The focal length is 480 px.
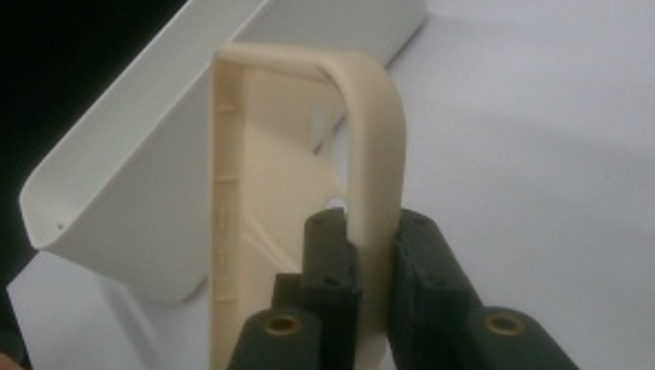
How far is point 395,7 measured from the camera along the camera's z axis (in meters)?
0.305

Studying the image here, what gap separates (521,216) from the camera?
0.699 feet

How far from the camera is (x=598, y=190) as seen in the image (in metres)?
0.202

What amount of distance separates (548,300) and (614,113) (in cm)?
9.5

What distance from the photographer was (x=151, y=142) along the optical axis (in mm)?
242

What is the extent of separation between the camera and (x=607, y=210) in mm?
195

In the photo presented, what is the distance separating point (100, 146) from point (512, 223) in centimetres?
26.0

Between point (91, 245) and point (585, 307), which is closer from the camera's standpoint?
point (585, 307)

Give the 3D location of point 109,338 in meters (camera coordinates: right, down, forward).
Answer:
(-0.150, 0.105, 0.320)

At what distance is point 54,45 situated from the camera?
0.597 meters

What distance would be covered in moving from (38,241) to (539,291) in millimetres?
242

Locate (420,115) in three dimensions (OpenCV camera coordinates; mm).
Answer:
(54, -40, 284)

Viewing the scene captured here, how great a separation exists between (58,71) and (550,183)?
60.2 centimetres

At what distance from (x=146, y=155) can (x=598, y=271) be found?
211 mm

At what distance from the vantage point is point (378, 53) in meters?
0.311

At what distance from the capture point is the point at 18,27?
572 millimetres

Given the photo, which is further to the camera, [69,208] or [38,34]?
[38,34]

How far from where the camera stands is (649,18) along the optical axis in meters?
0.239

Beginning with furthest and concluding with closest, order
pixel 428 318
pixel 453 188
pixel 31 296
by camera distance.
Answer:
pixel 31 296 → pixel 453 188 → pixel 428 318

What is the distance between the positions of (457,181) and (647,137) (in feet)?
0.267

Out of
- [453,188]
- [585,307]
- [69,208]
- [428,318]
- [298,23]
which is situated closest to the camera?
[428,318]

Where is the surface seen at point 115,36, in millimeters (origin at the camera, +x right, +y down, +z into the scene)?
(-280, -196, 641)
